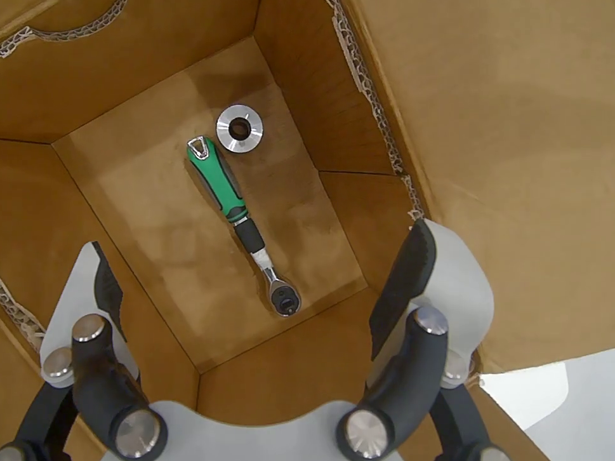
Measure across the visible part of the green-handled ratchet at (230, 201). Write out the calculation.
Physical size ~ 20.4 cm
Endpoints: (194, 138), (294, 313)
Apparent size = sqrt((294 - 194)**2 + (313 - 138)**2) = 202 px
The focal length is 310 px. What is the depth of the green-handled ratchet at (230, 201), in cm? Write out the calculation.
Depth = focal length * physical size / apparent size = 310 * 20.4 / 202 = 31.3 cm
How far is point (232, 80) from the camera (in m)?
0.295
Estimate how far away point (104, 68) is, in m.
0.211
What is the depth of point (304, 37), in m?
0.198
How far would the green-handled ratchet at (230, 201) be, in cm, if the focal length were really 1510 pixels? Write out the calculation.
Depth = focal length * physical size / apparent size = 1510 * 20.4 / 202 = 152.5 cm
